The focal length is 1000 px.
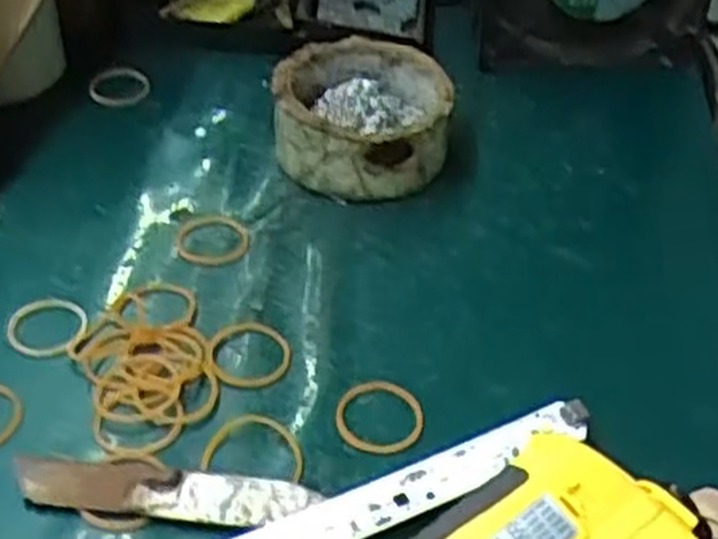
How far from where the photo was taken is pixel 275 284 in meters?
0.41

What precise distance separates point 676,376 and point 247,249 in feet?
0.60

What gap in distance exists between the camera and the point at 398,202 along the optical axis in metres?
0.46

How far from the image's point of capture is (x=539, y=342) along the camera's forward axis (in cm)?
38.1

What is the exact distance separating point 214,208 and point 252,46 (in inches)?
5.74

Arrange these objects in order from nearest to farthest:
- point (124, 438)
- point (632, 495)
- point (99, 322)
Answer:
point (632, 495), point (124, 438), point (99, 322)

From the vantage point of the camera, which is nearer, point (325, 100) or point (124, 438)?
point (124, 438)

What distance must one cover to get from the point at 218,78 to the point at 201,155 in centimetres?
8.3

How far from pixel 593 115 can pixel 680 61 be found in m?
0.06

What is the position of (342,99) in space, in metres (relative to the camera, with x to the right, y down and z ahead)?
(-0.008, -0.080, 0.467)

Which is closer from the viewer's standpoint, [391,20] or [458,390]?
[458,390]

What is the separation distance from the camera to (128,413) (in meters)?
0.35

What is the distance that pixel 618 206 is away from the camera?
1.457ft

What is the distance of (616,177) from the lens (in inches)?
18.42

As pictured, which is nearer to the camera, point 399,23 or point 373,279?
point 373,279

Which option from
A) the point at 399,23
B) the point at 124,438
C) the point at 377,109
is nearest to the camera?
the point at 124,438

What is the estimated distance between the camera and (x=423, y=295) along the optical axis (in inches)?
15.77

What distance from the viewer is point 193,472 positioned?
32.8cm

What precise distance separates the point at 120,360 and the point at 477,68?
0.29 m

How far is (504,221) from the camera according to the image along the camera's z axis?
44.3 cm

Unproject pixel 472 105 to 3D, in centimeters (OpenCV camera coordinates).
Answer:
(6.0, -8.7, 52.7)

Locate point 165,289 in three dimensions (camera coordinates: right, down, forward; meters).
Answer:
(-0.078, 0.008, 0.405)
